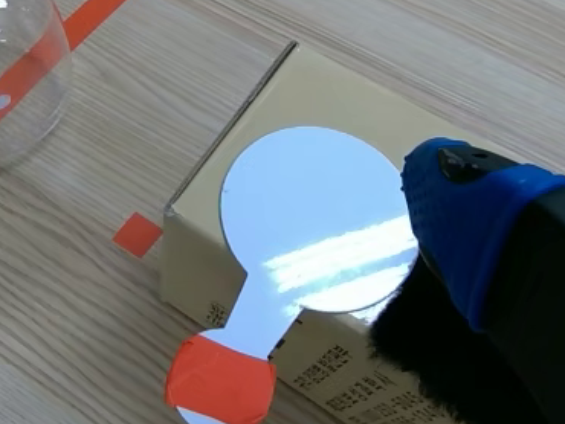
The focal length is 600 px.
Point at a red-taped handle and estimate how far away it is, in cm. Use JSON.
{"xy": [222, 382], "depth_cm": 17.5}
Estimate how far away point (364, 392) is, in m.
0.22
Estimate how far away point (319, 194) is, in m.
0.21
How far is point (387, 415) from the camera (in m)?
0.22
